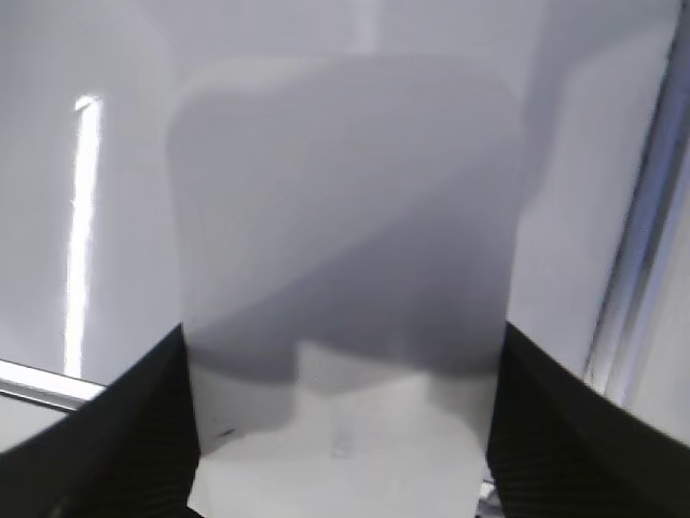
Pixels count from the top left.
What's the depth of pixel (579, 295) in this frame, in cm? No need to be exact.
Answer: 23
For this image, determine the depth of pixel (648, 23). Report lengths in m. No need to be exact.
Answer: 0.20
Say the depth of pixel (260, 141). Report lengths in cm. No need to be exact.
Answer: 9
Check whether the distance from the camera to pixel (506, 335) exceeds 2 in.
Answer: yes
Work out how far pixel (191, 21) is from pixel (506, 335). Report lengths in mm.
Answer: 196
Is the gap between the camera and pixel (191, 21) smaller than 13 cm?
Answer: no
